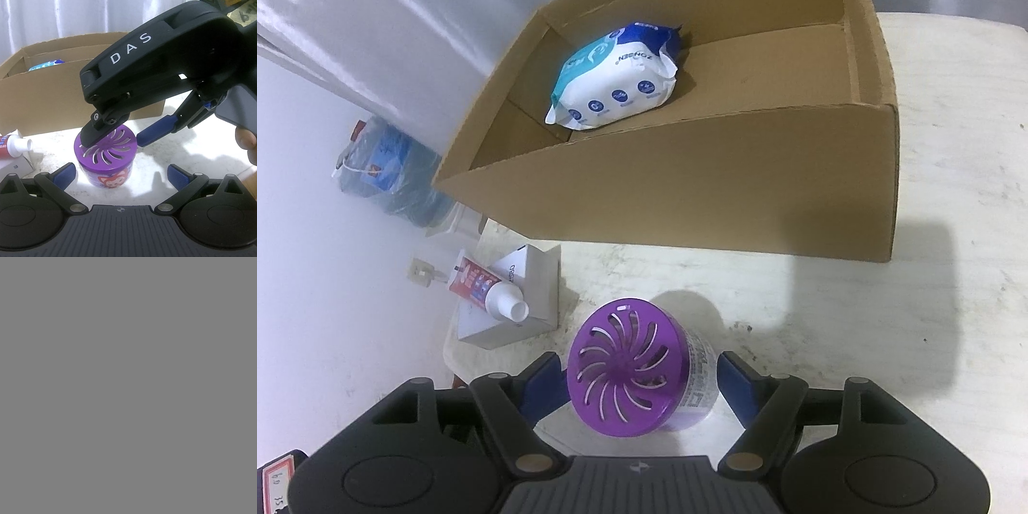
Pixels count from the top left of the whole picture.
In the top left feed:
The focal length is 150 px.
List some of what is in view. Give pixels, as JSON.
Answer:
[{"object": "purple air-freshener can", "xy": [109, 156]}, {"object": "cardboard box", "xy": [42, 102]}]

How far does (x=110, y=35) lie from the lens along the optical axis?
1.176 ft

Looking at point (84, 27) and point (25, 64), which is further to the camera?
point (84, 27)

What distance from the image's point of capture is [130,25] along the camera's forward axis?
1.517ft

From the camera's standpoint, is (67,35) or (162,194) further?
(67,35)

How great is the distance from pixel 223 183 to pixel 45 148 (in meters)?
0.253

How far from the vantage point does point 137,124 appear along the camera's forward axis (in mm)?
280

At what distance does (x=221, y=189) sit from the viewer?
0.068 meters

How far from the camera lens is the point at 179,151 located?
244 mm

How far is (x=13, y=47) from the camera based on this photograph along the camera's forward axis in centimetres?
38.0

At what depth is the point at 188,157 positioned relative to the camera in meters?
0.239

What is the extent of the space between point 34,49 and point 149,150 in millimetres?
412

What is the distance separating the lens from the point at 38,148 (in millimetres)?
222

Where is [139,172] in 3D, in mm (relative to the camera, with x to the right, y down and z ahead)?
(16, 65, 213)

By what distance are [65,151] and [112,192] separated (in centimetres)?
10.4

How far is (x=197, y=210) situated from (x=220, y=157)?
0.819 ft

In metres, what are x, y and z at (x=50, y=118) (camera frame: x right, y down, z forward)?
(-0.135, -0.018, 0.231)

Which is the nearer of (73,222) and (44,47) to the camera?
(73,222)
